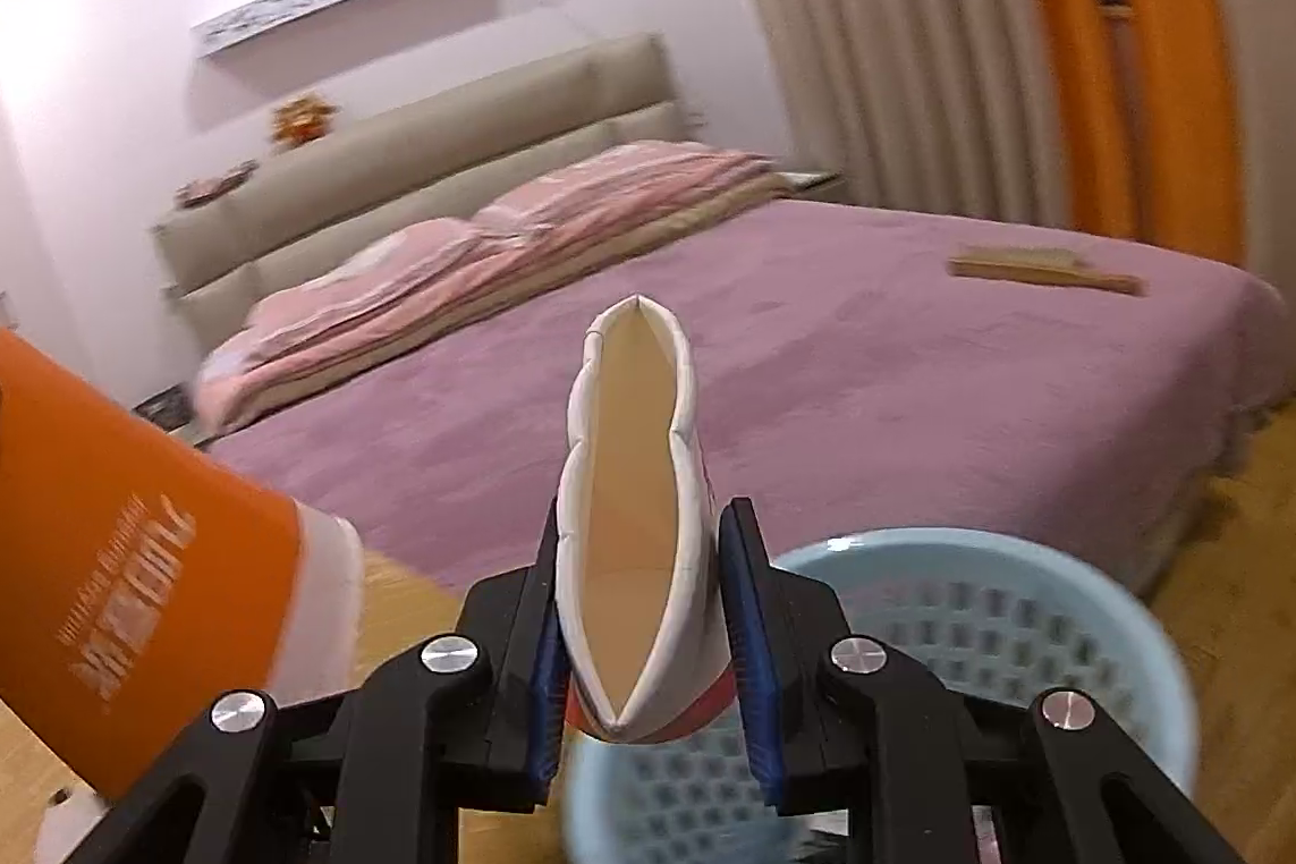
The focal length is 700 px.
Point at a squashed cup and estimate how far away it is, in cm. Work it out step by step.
Position in the image: (640, 527)
Opposite edges: (557, 527), (714, 512)
Size in the image = √((714 − 557)² + (527 − 512)²) = 158 px
Physical size ≈ 2.3 cm
Distance from the camera = focal length × physical size / size in the image = 700 × 2.3 / 158 = 10.2 cm
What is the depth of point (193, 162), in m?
1.965
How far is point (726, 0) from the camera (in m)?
2.541
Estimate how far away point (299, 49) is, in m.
2.015
